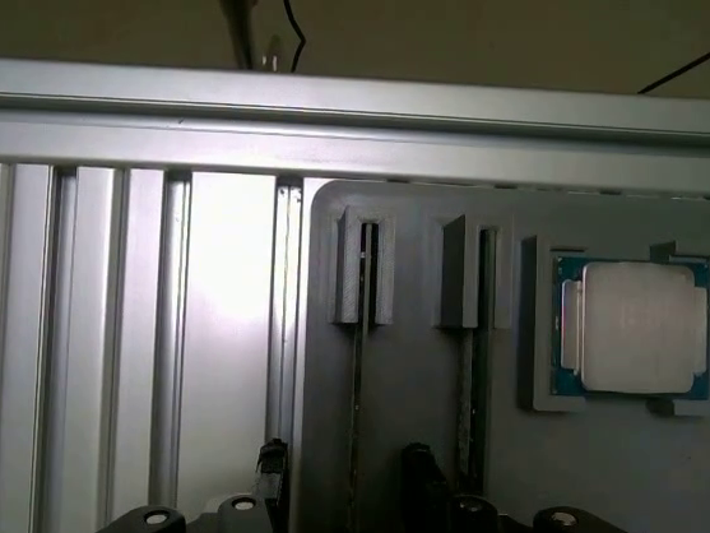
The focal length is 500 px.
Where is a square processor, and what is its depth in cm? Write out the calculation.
Position in the image: (630, 319)
Endpoints: (629, 394), (632, 262)
Size in the image = √((632 − 629)² + (394 − 262)²) = 132 px
Actual size ≈ 4.3 cm
Distance = focal length × actual size ÷ size in the image = 500 × 4.3 ÷ 132 = 16.3 cm
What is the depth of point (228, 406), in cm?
17.2
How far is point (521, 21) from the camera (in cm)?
106.3
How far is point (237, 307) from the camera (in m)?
0.174
